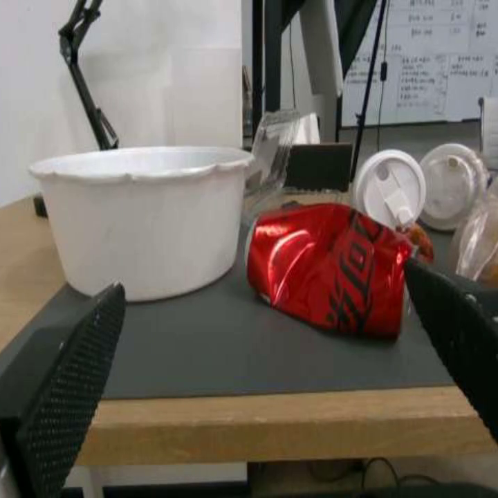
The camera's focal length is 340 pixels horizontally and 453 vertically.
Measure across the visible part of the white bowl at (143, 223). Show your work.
Real size ≈ 17.0 cm
Opposite edges: (51, 228), (239, 219)
Size in the image = √((239 − 51)² + (228 − 219)²) = 188 px
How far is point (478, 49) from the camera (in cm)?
233.8
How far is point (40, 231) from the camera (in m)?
0.522
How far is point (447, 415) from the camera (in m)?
0.188
